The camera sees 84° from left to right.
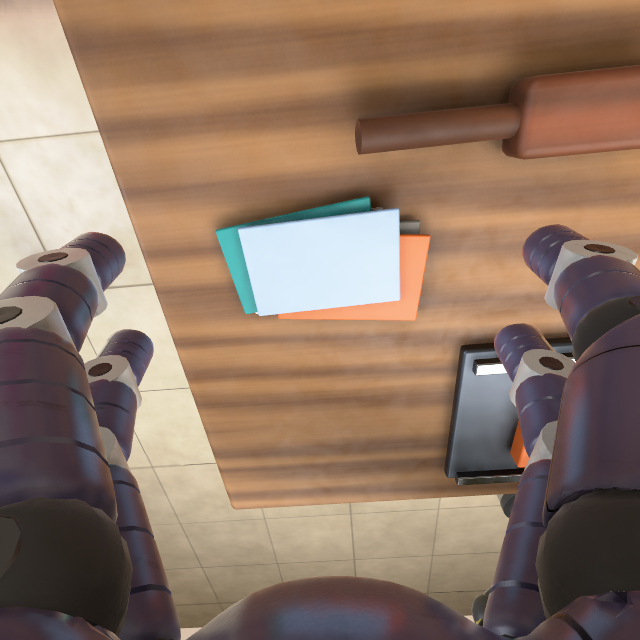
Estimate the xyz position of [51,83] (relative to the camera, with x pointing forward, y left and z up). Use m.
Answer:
(0.900, 0.682, 0.601)

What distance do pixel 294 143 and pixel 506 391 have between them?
0.32 metres

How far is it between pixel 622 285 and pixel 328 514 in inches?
78.51

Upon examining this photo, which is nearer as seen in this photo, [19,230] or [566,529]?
[566,529]

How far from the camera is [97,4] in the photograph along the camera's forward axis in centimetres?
23.1

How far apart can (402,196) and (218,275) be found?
0.576 feet

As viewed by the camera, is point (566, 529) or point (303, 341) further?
point (303, 341)

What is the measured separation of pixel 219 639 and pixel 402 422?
409mm

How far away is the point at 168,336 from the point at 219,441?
95.1cm

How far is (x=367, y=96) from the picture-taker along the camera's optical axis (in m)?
0.26

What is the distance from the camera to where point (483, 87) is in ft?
0.83

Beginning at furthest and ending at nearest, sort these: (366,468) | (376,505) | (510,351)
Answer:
(376,505)
(366,468)
(510,351)

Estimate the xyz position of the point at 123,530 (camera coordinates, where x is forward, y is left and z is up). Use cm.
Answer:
(11.0, 6.1, -6.5)

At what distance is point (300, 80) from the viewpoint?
0.826 feet

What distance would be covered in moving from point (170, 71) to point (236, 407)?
31.8cm

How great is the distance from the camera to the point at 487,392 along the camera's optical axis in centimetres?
38.0

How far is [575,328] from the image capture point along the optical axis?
12.1 centimetres

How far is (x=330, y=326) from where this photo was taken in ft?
1.16

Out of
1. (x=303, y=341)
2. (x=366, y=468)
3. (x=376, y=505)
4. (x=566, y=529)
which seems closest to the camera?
(x=566, y=529)

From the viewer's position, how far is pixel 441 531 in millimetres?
1912

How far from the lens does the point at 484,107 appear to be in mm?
241

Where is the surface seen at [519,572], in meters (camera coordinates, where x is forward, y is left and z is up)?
(0.099, -0.056, -0.071)

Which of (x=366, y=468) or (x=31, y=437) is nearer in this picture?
(x=31, y=437)
